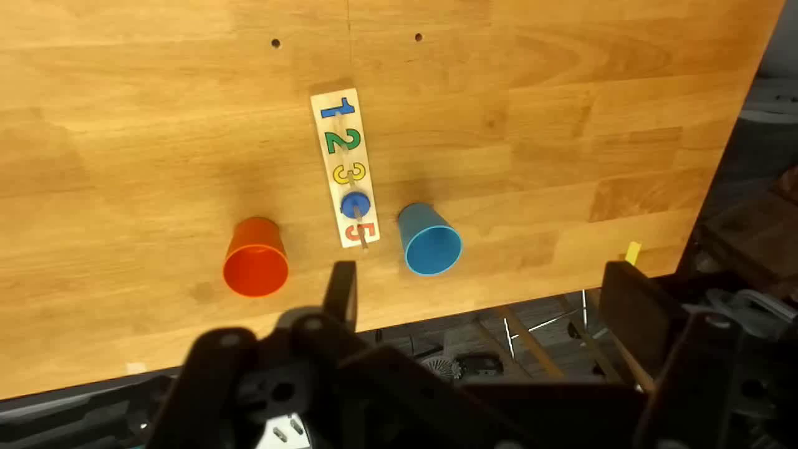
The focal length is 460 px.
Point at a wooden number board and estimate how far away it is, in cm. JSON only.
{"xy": [336, 106], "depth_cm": 53.9}
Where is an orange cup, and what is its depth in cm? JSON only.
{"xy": [256, 260], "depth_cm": 60.3}
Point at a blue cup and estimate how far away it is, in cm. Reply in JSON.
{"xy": [436, 256], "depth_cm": 61.6}
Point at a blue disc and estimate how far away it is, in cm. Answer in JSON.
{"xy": [356, 198], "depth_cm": 59.4}
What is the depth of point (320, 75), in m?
0.517
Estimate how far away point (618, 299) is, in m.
0.151
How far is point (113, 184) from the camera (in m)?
0.524
